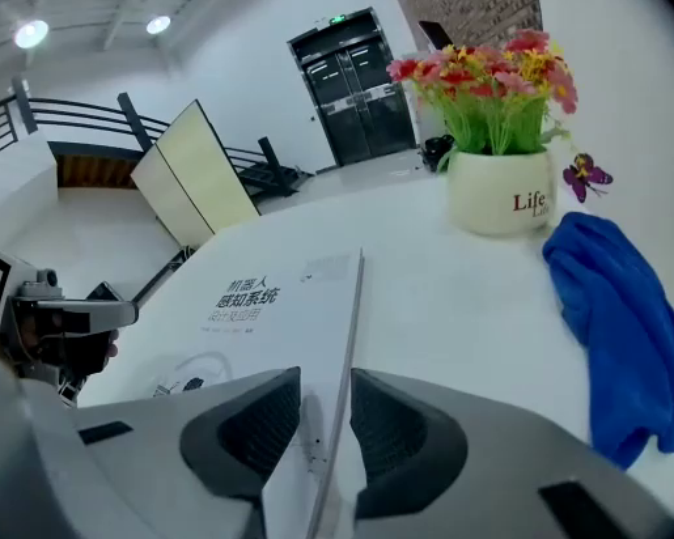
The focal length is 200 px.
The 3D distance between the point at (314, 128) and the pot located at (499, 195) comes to 5.2 metres.
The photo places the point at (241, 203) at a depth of 2.1 metres.
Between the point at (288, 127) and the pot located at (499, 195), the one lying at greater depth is the point at (288, 127).
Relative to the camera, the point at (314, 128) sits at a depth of 4.1 metres.
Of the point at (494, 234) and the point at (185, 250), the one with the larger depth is the point at (185, 250).
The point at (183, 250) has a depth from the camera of 2.5 metres.
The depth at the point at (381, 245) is 0.2 metres.
